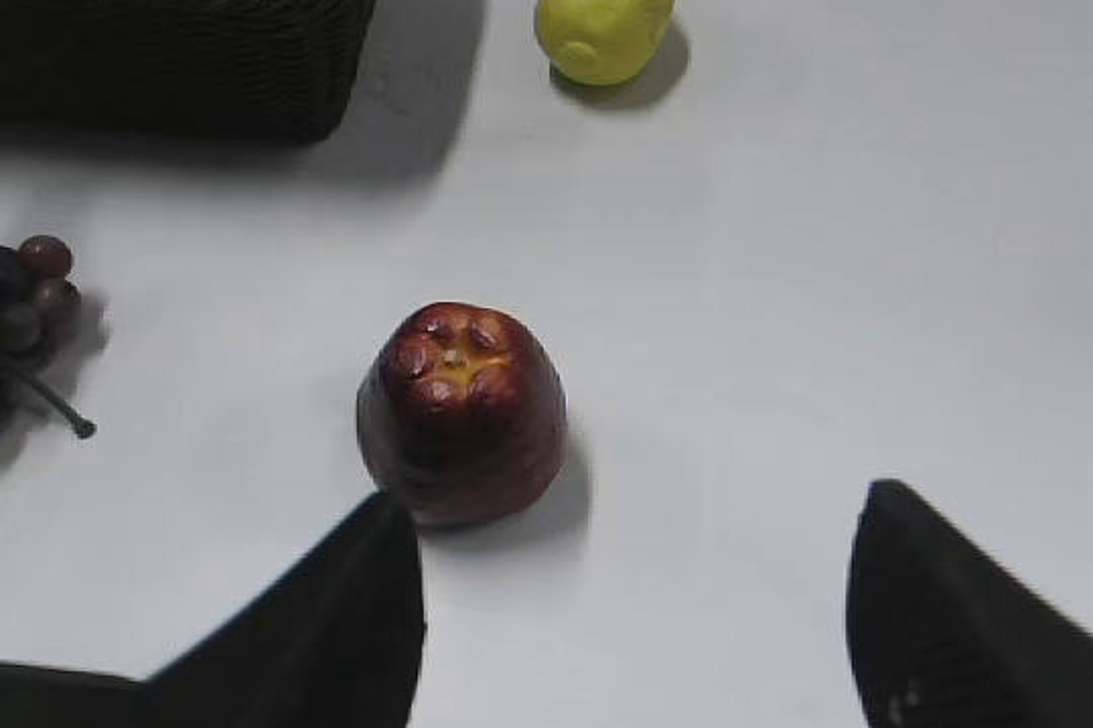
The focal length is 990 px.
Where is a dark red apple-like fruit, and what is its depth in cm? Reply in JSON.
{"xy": [465, 416], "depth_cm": 32.2}
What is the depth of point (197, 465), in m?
0.390
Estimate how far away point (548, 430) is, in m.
0.343
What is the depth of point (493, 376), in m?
0.326
